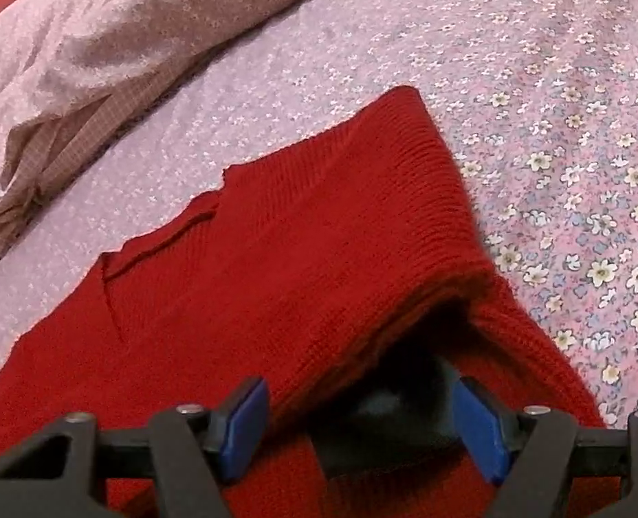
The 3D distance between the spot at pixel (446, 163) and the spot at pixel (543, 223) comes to 5.2 centimetres.
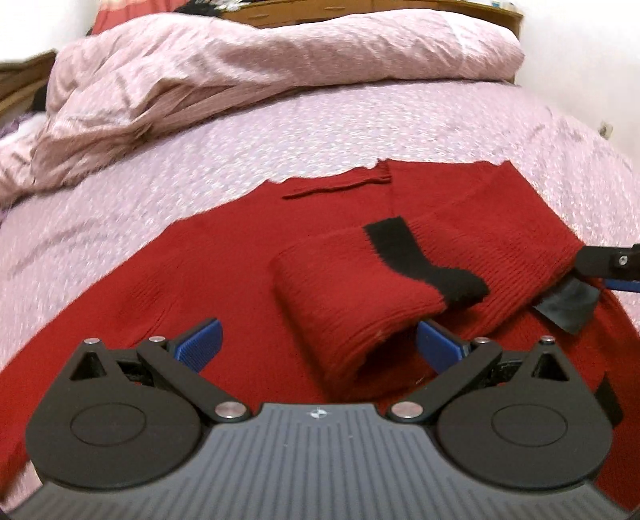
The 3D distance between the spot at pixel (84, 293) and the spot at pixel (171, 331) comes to 13.4 centimetres.
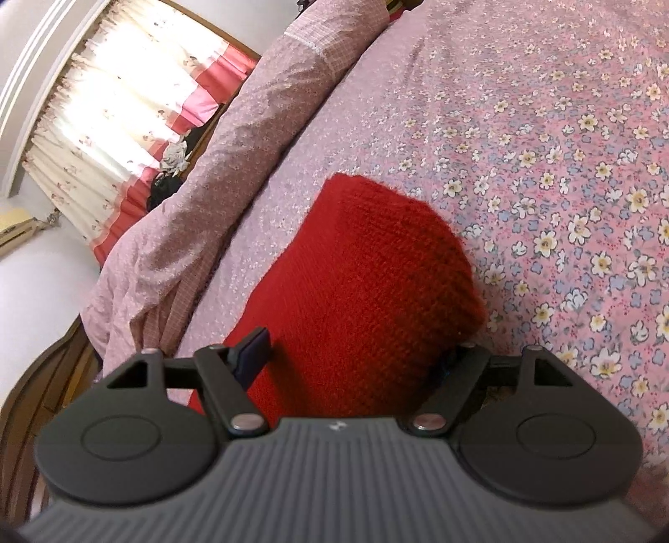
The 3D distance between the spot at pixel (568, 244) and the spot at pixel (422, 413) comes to 9.5 centimetres.
